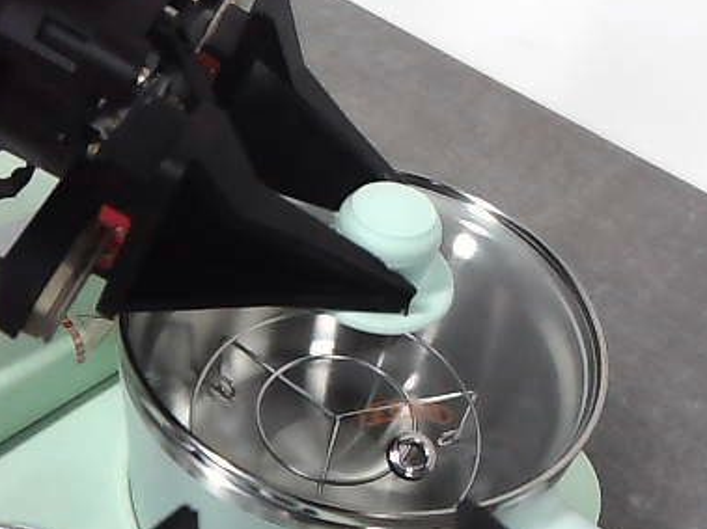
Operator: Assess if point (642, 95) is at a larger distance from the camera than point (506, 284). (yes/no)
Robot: yes
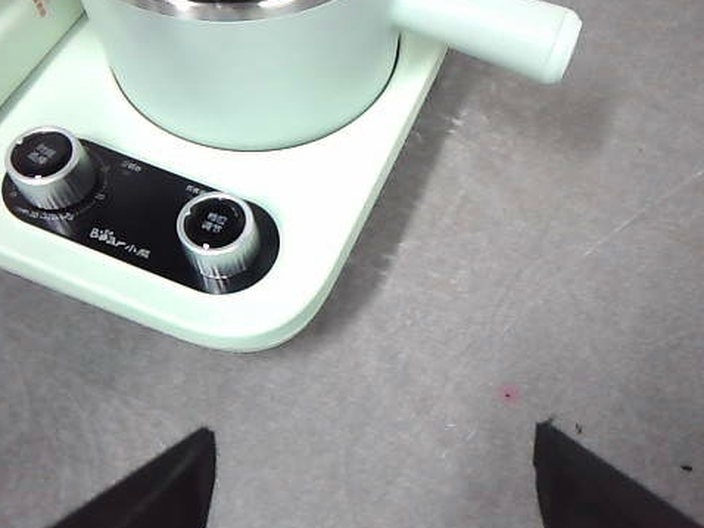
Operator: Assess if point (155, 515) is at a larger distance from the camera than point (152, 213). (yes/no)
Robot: no
